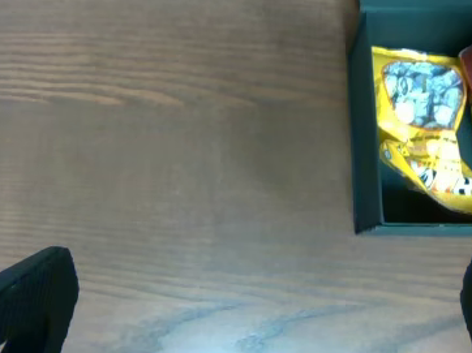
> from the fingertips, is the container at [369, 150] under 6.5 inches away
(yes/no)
No.
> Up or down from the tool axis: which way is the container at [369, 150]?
Down.
